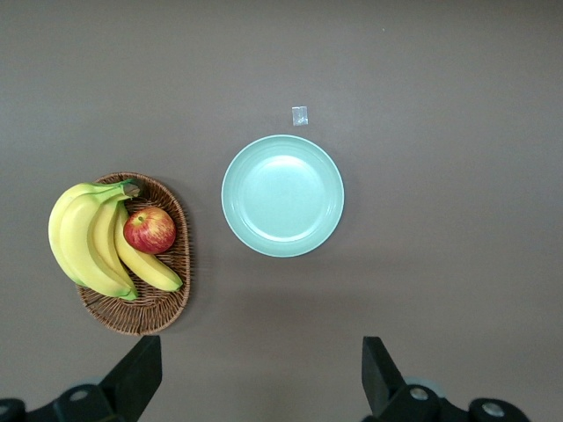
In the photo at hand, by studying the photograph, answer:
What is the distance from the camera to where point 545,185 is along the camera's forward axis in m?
0.539

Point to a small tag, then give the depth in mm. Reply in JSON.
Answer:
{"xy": [300, 114], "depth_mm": 556}

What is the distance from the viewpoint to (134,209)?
0.578 metres

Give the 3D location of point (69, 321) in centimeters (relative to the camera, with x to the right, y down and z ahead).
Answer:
(-39.8, 19.7, 62.5)

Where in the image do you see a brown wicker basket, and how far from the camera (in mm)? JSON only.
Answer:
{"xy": [171, 300], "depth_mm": 587}

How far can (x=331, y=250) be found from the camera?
0.575 metres

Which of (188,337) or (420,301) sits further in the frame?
(188,337)

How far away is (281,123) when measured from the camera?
0.560m

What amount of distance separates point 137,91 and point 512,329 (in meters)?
0.746

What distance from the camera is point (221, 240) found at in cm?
58.7

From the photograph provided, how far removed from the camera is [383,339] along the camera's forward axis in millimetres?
581

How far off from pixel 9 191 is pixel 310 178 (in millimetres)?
540

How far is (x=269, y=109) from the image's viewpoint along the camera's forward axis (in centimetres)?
55.9

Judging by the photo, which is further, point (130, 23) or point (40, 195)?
point (40, 195)

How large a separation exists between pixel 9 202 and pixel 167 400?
461 millimetres

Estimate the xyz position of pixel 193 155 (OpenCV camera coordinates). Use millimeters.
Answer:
(-154, -101, 576)

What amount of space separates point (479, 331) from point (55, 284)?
752 millimetres

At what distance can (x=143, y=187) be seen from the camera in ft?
1.852
